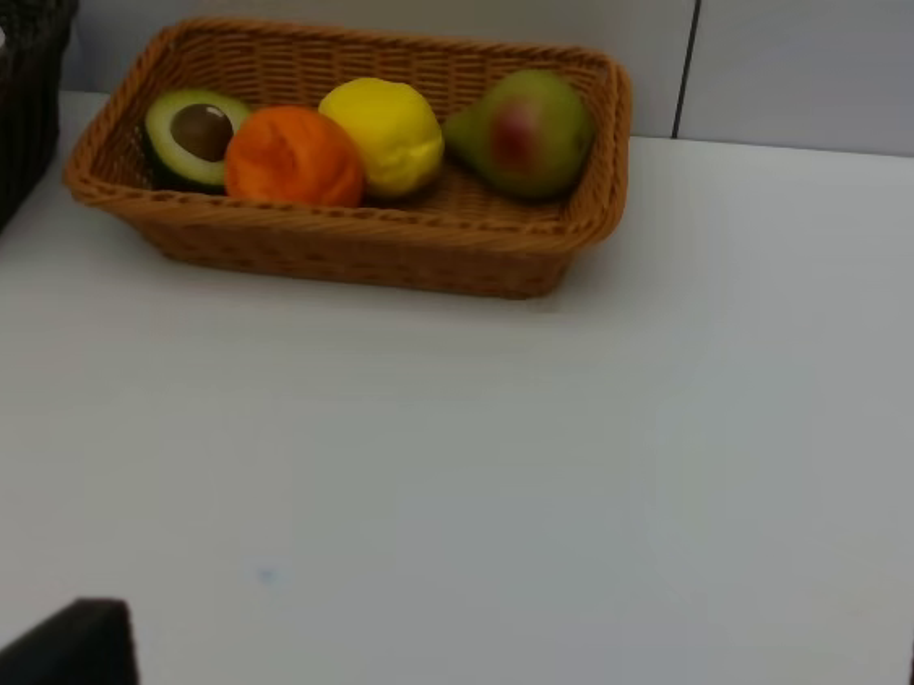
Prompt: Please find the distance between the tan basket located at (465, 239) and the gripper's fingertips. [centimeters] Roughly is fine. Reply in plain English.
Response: 37 cm from the fingertips.

